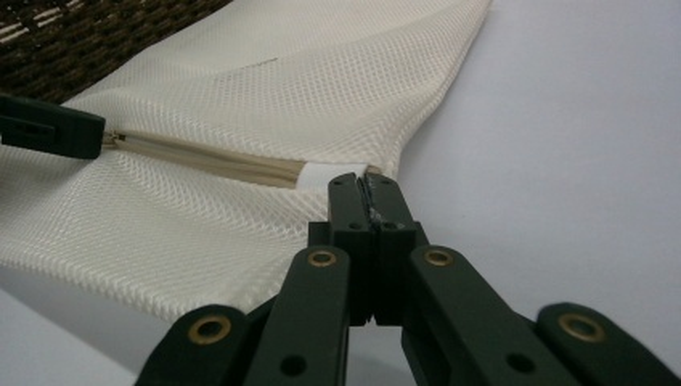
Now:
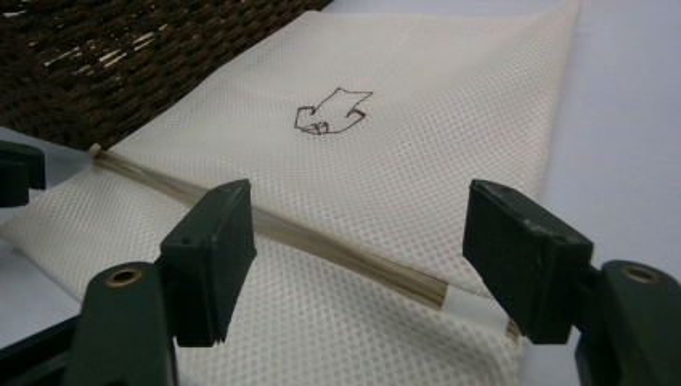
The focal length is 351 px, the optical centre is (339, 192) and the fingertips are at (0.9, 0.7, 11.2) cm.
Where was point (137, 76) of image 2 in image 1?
[43, 53]
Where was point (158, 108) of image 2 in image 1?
[72, 89]
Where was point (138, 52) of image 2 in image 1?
[43, 28]
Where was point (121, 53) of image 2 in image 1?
[21, 28]
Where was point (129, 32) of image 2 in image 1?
[29, 6]
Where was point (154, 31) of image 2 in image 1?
[61, 6]
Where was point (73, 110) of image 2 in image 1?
out of view
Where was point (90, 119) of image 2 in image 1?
out of view
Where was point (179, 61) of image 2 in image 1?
[93, 41]
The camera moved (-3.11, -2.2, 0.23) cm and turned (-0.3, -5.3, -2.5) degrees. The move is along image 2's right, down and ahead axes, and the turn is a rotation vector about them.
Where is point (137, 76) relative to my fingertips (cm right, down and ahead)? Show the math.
In image 1: (43, 53)
Lens distortion: small
Corrected for the turn = (43, 53) rotated by (0.3, 5.3, 2.5) degrees = (100, 49)
Shift in x = 100 - 137 = -37 px
Pixels from centre = 100 - 339 = -239 px
Depth = (focal length × move right - pixels from centre × move ahead) / shift = (351 × (-3.11) - (-239) × 0.23) / (-37) = (-1091.61 - (-54.97)) / (-37) = -1036.64 / (-37) = 28.0 cm
Right of the camera ≈ -16.3 cm
Down from the camera ≈ -9.4 cm
Offset = (right, down, depth) - fingertips = (-16.3, -9.4, 28.0) - (0.9, 0.7, 11.2) = (-17.2, -10.1, 16.8) cm
Would the fingertips close on that exact spot? no
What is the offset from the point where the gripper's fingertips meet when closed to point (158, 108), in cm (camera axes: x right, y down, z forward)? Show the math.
In image 1: (72, 89)
Lens distortion: small
Corrected for the turn = (72, 89) rotated by (0.3, 5.3, 2.5) degrees = (124, 83)
Shift in x = 124 - 158 = -34 px
Pixels from centre = 124 - 339 = -215 px
Depth = (focal length × move right - pixels from centre × move ahead) / shift = (351 × (-3.11) - (-215) × 0.23) / (-34) = (-1091.61 - (-49.45)) / (-34) = -1042.16 / (-34) = 30.7 cm
Right of the camera ≈ -16.1 cm
Down from the camera ≈ -7.4 cm
Offset = (right, down, depth) - fingertips = (-16.1, -7.4, 30.7) - (0.9, 0.7, 11.2) = (-17.0, -8.1, 19.5) cm
Would the fingertips close on that exact spot? no
